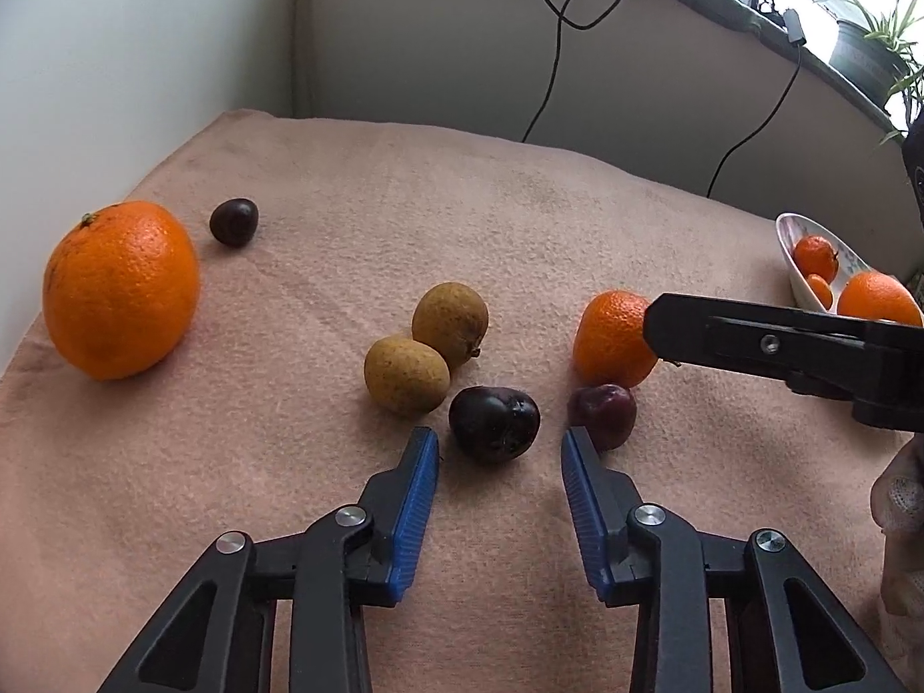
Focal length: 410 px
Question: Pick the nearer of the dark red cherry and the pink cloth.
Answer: The pink cloth

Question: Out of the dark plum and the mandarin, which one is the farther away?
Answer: The mandarin

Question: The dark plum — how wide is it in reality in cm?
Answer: 2.8 cm

